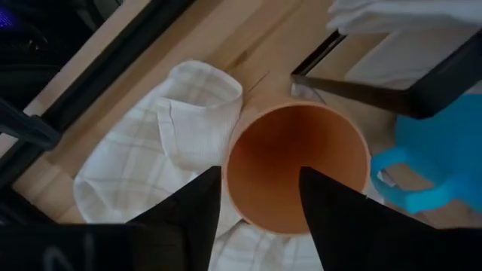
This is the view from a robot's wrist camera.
Q1. If this photo were flipped top-to-bottom, would the orange cup appear to the left or right of the handle?
A1. left

Q2. When rendering a z-buffer whose values increase with distance from the camera, which has the larger value, the handle or the orange cup?
A2. the orange cup

Q3. Suppose this picture is shown in an ordinary, unmirrored preview. Does the orange cup appear on the left or right side of the handle?
A3. left

Q4. Moving the orange cup and the handle only sideways so that one eclipses the other as seen from the camera, which does the eclipsing, the handle or the orange cup?
A4. the handle

